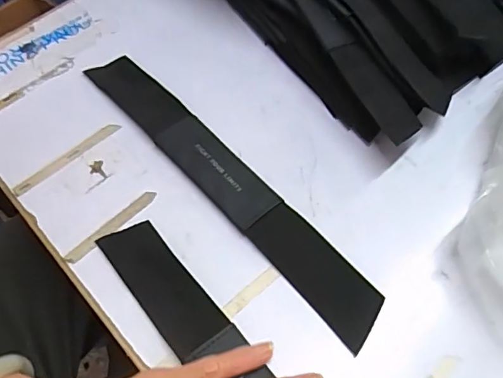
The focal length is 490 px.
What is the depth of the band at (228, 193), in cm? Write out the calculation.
Opposite edges: (112, 61), (372, 328)
Actual size ≈ 27.7 cm
Apparent size = √((372 − 112)² + (328 − 61)²) = 373 px
Depth = focal length × actual size ÷ apparent size = 490 × 27.7 ÷ 373 = 36.4 cm
